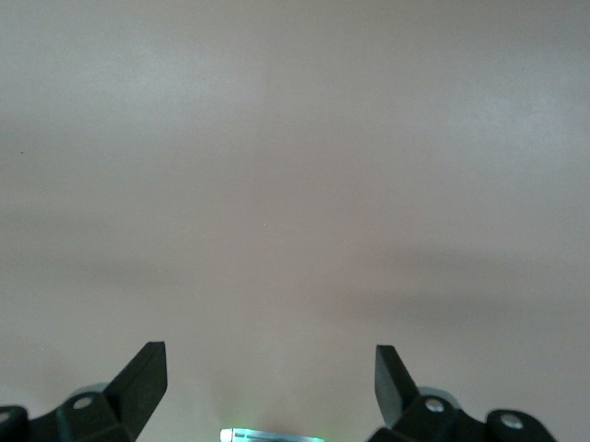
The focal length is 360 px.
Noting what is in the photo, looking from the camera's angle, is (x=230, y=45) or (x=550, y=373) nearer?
(x=230, y=45)

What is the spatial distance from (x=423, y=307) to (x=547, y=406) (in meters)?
0.298

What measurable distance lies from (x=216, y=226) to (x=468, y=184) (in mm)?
407

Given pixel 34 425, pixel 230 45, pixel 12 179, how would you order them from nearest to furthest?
pixel 34 425 < pixel 230 45 < pixel 12 179

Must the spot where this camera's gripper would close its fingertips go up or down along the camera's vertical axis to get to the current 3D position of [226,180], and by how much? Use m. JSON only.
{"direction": "up", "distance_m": 0.126}

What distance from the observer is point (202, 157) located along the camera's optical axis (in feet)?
1.839

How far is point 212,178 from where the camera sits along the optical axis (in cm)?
56.6

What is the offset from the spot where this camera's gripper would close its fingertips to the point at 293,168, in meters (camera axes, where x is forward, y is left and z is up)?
(0.396, -0.005, 0.145)

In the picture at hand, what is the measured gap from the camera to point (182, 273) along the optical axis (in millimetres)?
601

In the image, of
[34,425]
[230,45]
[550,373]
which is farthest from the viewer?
[550,373]

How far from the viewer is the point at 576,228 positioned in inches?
22.21

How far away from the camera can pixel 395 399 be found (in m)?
0.117

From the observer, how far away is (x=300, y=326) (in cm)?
61.4

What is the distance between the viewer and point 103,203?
58.0 cm

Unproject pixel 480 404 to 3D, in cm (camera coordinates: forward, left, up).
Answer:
(63.3, -32.9, -32.7)

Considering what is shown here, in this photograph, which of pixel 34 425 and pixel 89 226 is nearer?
pixel 34 425

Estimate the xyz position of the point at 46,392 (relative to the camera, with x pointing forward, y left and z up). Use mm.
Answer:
(658, 467, -317)

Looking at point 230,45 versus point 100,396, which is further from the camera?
point 230,45

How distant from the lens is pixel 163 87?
1.774 feet

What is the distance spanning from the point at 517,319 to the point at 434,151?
321mm

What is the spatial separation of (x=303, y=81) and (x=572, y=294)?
559 mm

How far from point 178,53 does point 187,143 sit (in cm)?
13.1

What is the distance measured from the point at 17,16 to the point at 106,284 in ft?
1.411

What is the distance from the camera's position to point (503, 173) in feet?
1.806

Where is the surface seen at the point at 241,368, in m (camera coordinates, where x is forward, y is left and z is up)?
(0.635, 0.100, -0.262)

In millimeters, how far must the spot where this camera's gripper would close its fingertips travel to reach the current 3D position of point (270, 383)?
530

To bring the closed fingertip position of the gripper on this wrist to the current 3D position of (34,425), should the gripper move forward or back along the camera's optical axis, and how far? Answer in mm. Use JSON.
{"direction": "back", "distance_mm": 63}
